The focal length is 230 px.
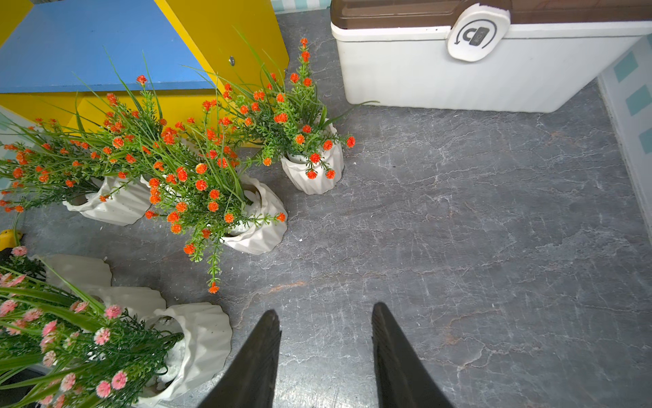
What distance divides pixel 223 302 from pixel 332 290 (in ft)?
0.526

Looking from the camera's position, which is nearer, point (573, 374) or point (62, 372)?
point (62, 372)

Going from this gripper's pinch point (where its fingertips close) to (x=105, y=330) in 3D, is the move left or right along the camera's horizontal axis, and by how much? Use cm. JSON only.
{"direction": "left", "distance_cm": 16.6}

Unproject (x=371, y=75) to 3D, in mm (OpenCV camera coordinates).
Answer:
(74, -165, 333)

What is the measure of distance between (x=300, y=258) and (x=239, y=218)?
0.425ft

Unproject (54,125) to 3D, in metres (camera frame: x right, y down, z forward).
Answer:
(-0.356, -0.089, 0.304)

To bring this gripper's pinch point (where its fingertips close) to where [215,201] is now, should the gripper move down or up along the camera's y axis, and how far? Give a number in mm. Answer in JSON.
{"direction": "up", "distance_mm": 47}

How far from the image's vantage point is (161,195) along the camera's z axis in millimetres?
210

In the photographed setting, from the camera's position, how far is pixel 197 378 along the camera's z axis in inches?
9.90

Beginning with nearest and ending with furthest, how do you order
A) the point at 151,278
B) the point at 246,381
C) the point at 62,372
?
the point at 246,381 < the point at 62,372 < the point at 151,278

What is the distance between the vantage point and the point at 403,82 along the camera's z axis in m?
0.331

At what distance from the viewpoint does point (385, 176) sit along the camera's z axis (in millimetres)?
350

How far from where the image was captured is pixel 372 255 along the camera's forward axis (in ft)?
1.032

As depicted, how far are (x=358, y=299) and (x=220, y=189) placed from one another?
8.34 inches

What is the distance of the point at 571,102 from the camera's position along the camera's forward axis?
33.7 centimetres

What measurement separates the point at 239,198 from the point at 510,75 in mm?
359

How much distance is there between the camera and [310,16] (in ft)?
1.678

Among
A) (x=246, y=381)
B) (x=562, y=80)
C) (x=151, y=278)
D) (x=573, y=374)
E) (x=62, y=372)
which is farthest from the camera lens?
(x=151, y=278)

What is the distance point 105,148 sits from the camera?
25.3 cm

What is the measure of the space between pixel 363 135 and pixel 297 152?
0.523ft

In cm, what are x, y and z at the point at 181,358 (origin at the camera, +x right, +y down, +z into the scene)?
(-15.4, 16.7, 25.4)

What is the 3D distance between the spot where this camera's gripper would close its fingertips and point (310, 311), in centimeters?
22.9

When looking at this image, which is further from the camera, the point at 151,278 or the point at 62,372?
the point at 151,278

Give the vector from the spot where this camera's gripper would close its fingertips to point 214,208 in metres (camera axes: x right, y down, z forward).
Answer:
(-0.100, -0.041, 0.118)

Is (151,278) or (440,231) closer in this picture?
(440,231)

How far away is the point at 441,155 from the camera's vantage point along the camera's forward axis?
34.5cm

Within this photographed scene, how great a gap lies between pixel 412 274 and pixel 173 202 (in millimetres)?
284
